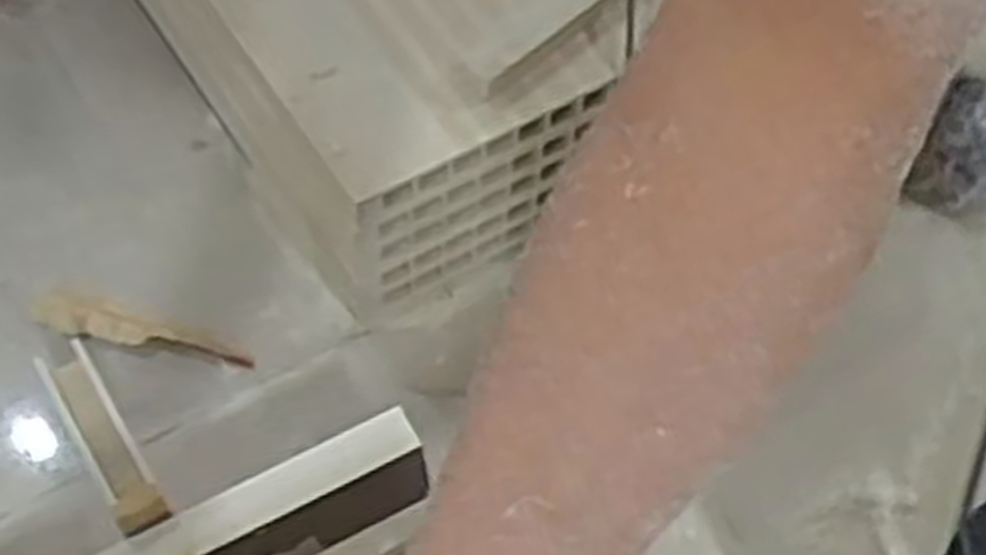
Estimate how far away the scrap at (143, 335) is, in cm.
138.3
